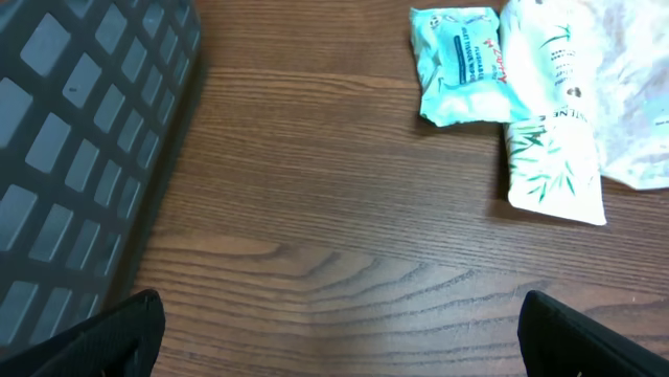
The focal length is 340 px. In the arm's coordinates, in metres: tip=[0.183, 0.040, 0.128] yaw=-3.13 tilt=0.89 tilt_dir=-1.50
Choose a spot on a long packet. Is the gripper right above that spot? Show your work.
Long packet: pixel (554, 161)
Where the gripper would land: (351, 330)
Offset right in the picture ≈ 0.137 m
Offset up in the picture ≈ 0.102 m
Picture right, in the arm's axes = (cos(yaw), sin(yaw)) = (cos(-3.13), sin(-3.13)) = (-1.000, -0.012)
Picture up, in the arm's axes = (-sin(yaw), cos(yaw)) = (0.012, -1.000)
Move = offset right * picture right + offset up * picture up = 0.137 * (-1.000, -0.012) + 0.102 * (0.012, -1.000) = (-0.136, -0.104) m
Goal = tip + move = (0.183, 0.040) + (-0.136, -0.104) = (0.047, -0.064) m
Length of the move = sqrt((-0.136)^2 + (-0.104)^2) = 0.171 m
Lined up (within 0.02 m)? 0.171 >= 0.02, so no
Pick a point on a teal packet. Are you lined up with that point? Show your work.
Teal packet: pixel (467, 93)
Where the gripper would land: (351, 330)
Offset right in the picture ≈ 0.089 m
Offset up in the picture ≈ 0.161 m
Picture right, in the arm's axes = (cos(yaw), sin(yaw)) = (cos(-3.13), sin(-3.13)) = (-1.000, -0.012)
Picture up, in the arm's axes = (-sin(yaw), cos(yaw)) = (0.012, -1.000)
Move = offset right * picture right + offset up * picture up = 0.089 * (-1.000, -0.012) + 0.161 * (0.012, -1.000) = (-0.087, -0.162) m
Goal = tip + move = (0.183, 0.040) + (-0.087, -0.162) = (0.096, -0.122) m
Length of the move = sqrt((-0.087)^2 + (-0.162)^2) = 0.184 m
Lined up (within 0.02 m)? 0.184 >= 0.02, so no
